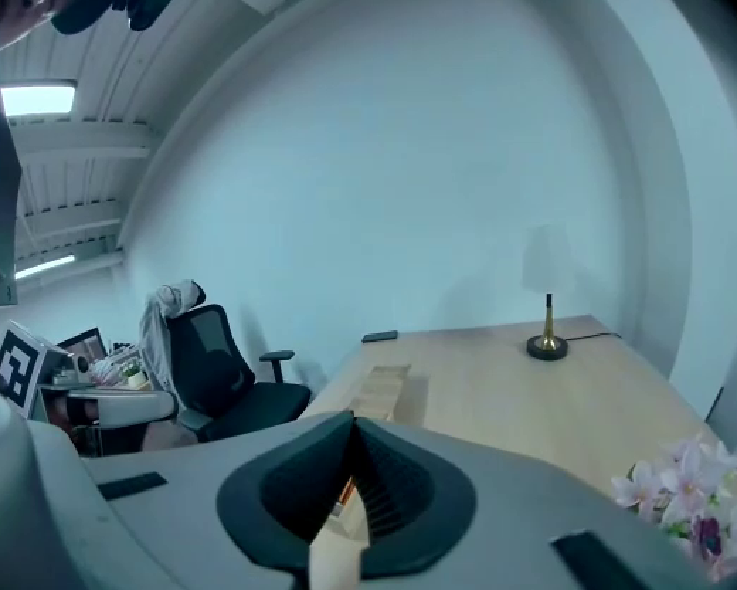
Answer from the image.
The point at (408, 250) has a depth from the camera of 0.88 m.
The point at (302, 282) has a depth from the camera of 1.11 m.
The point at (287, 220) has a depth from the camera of 1.05 m.
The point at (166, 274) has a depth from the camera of 1.77 m.
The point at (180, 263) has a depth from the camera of 1.58 m.
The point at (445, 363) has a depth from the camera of 0.66 m.
